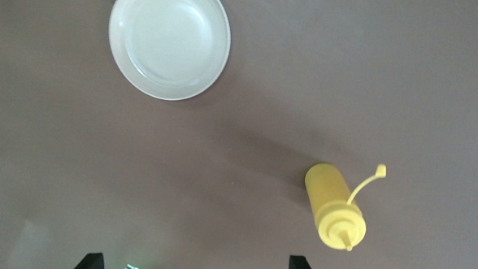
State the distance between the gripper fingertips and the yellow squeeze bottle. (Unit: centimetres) ~30.2 centimeters
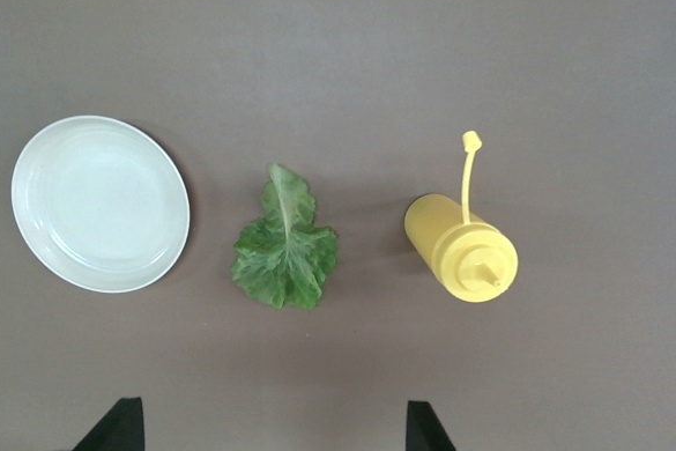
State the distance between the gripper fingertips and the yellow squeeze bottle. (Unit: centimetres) ~23.5 centimeters
